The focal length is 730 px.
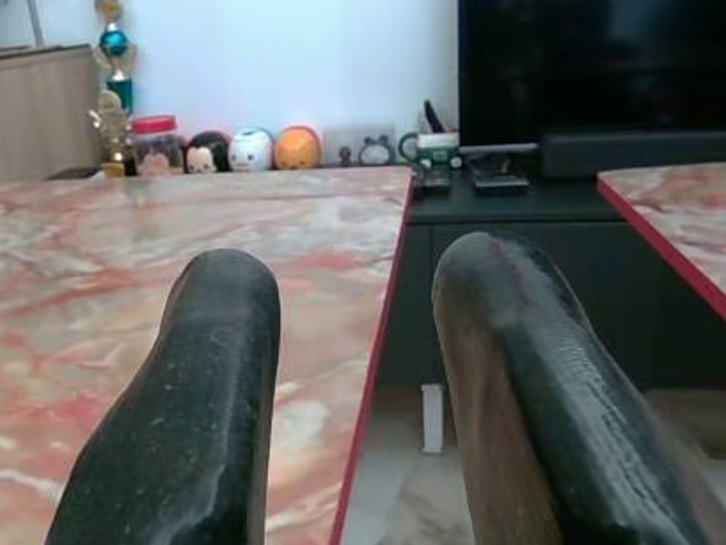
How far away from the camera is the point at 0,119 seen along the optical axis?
50.59 inches

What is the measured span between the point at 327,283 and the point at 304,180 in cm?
35.6

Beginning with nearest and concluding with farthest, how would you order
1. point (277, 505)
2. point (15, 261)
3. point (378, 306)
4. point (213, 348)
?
point (213, 348), point (277, 505), point (378, 306), point (15, 261)

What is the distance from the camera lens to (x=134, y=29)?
1.587m

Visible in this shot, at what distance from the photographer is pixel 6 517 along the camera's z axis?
0.325 meters

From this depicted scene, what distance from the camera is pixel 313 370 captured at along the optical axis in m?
0.443

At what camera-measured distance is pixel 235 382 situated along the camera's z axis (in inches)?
2.71

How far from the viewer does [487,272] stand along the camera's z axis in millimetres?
95

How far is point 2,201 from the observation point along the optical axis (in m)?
0.917

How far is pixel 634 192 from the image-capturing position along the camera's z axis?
0.774 m

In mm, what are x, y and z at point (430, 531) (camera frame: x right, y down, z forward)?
(121, 475, 1344)

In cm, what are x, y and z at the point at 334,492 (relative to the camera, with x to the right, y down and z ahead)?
(-1.4, 10.1, 33.4)

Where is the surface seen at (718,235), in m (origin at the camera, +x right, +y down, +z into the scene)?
(0.299, -0.032, 0.626)

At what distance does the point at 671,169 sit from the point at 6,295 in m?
0.722

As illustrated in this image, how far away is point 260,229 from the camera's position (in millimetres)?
726

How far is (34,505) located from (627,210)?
605 millimetres

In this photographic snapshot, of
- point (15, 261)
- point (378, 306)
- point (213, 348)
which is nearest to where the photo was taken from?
point (213, 348)

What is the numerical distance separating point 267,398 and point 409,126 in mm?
1572

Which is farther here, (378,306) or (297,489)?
(378,306)

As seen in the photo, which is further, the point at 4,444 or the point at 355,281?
the point at 355,281

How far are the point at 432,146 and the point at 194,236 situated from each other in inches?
35.94

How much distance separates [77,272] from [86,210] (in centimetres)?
23.7

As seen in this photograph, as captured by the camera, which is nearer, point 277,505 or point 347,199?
point 277,505
